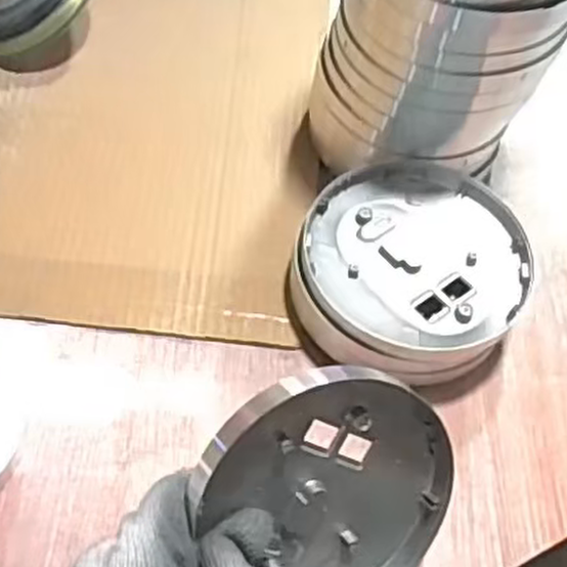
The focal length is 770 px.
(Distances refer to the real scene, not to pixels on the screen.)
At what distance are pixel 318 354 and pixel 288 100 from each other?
0.211m

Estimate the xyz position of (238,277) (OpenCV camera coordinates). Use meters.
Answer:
(-0.030, -0.003, 0.500)

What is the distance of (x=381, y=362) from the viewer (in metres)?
0.472

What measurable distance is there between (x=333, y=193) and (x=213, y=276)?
93 mm

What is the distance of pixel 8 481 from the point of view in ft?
1.337

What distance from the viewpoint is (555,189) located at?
58.2 centimetres

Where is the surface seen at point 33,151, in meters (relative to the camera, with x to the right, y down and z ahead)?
(-0.179, -0.094, 0.538)

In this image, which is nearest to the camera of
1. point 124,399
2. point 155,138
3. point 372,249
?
point 124,399

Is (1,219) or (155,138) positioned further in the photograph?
(155,138)

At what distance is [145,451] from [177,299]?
103 mm

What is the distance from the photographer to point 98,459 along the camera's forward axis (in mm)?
426

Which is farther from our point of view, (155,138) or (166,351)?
(155,138)

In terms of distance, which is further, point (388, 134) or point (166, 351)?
point (388, 134)

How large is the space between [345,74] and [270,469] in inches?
10.62

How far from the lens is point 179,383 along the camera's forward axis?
458mm

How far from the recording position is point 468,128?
1.697 feet

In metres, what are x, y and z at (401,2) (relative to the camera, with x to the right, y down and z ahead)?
(0.066, -0.160, 0.458)

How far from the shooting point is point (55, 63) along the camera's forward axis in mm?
583

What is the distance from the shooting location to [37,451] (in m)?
0.419

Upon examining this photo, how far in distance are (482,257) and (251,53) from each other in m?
0.255

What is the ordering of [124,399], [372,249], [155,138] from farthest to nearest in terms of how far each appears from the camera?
[155,138] → [372,249] → [124,399]

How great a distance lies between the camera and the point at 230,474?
0.353 m

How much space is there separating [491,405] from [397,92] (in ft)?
0.668
